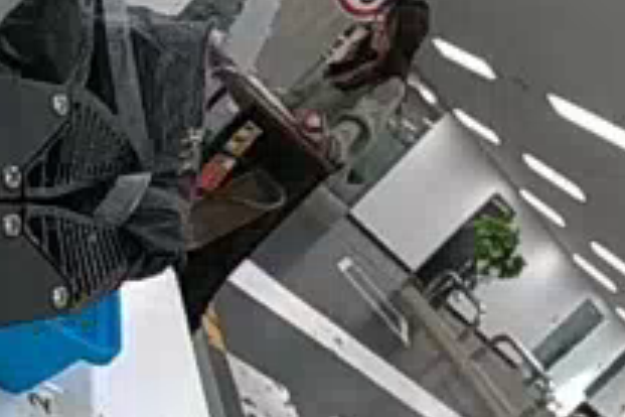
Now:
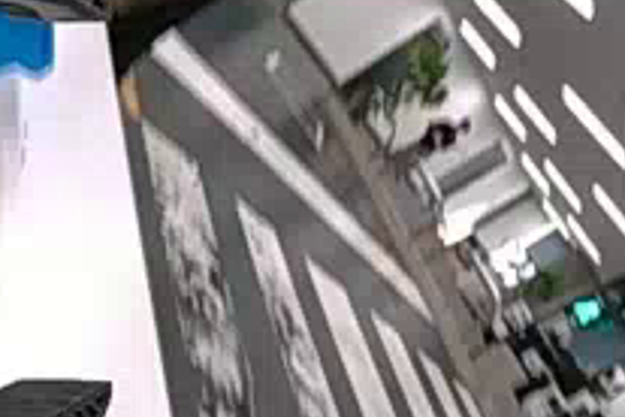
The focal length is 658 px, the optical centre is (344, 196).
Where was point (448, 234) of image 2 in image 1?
[561, 409]
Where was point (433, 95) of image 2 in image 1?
[509, 265]
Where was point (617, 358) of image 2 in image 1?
out of view
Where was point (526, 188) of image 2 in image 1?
out of view
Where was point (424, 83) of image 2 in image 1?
[497, 255]
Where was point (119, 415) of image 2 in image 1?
out of view
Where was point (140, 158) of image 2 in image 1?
[228, 389]
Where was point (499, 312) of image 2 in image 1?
out of view
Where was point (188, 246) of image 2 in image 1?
out of view
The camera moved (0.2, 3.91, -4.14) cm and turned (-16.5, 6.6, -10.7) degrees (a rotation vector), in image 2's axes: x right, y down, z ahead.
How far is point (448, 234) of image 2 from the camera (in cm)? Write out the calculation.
In image 1: (561, 409)
Lens distortion: small
Without the rotation = (561, 409) rotated by (16.5, -6.6, 10.7) degrees = (448, 237)
Parallax in y = 237 - 234 = 3 px, too small to triangulate
Estimated depth ≈ 688.7 cm
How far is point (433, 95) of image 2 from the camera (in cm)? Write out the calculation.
In image 1: (509, 265)
Lens distortion: small
Without the rotation = (509, 265) rotated by (16.5, -6.6, 10.7) degrees = (433, 98)
Parallax in y = 98 - 95 = 3 px, too small to triangulate
Estimated depth ≈ 699.4 cm
